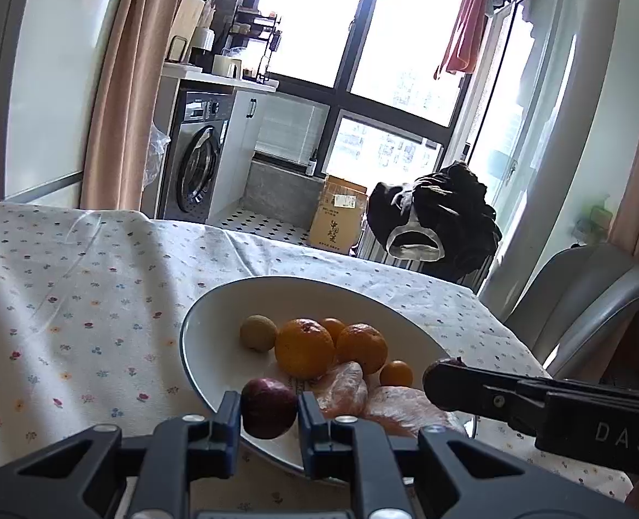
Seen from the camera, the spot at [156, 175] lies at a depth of 146.8 cm.
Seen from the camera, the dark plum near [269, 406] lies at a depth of 12.3 cm.
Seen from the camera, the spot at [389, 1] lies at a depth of 237.0 cm.
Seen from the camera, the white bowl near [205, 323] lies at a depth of 26.1 cm.
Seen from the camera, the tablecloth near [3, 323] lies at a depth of 21.2 cm.
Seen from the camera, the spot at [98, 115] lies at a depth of 97.6 cm.
